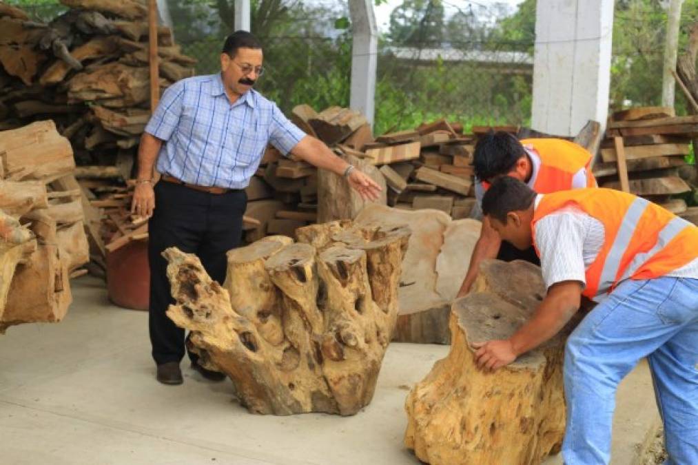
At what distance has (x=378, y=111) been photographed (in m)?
10.3

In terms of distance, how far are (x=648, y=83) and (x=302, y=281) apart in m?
9.31

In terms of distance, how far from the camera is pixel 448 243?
260 inches

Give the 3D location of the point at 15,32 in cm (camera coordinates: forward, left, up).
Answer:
(857, 309, 185)

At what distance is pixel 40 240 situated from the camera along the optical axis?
178 inches

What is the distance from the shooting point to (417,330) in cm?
615

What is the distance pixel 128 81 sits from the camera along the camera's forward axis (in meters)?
8.04

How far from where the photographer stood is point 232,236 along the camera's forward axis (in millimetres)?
5262

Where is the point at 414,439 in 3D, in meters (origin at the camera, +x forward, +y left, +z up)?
(4.07, -0.29, -0.91)

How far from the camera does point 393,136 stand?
790 centimetres

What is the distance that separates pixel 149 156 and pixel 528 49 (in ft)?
21.6

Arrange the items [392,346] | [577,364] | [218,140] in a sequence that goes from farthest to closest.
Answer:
[392,346] > [218,140] > [577,364]

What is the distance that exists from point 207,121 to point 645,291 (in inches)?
99.3

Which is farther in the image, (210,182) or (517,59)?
(517,59)

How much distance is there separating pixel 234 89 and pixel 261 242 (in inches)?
33.2

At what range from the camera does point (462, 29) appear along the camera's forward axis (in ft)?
36.0

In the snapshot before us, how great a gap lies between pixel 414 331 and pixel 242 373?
6.24ft

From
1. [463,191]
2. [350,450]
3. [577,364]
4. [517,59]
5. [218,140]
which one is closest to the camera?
[577,364]

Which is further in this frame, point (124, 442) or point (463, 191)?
point (463, 191)

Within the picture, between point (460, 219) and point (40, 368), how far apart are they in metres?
3.45

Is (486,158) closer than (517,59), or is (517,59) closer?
(486,158)

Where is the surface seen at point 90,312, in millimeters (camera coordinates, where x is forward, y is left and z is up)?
(6859, 1918, -593)

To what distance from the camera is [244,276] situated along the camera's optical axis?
4.69 metres
